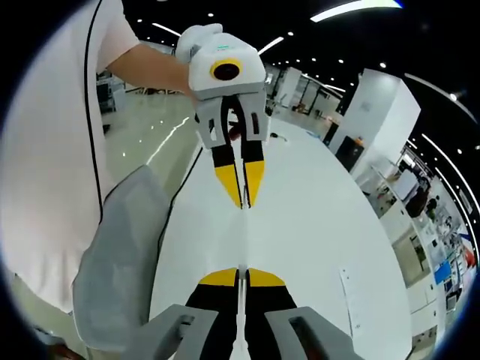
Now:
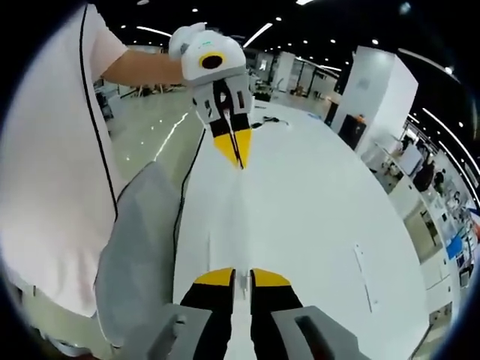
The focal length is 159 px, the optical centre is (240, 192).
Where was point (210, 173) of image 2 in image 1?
[202, 184]
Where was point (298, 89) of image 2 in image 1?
[300, 106]
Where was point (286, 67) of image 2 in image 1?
[292, 83]
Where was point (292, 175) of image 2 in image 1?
[284, 193]
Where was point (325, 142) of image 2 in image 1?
[323, 162]
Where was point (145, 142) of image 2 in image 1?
[143, 140]
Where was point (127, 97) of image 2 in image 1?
[132, 92]
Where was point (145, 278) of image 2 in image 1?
[126, 283]
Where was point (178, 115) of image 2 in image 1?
[179, 117]
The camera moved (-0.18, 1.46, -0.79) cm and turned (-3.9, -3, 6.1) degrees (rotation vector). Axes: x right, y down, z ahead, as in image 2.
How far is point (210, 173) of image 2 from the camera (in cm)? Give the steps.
In image 1: (202, 184)
Lens distortion: small
Without the rotation = (202, 184) rotated by (3.9, 3, -6.1) degrees = (209, 177)
Parallax in y = 177 - 173 = 4 px, too small to triangulate
Depth by eye: about 58.2 cm
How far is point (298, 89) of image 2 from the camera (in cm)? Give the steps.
In image 1: (300, 106)
Lens distortion: too large to triangulate
Depth by eye: about 548.7 cm
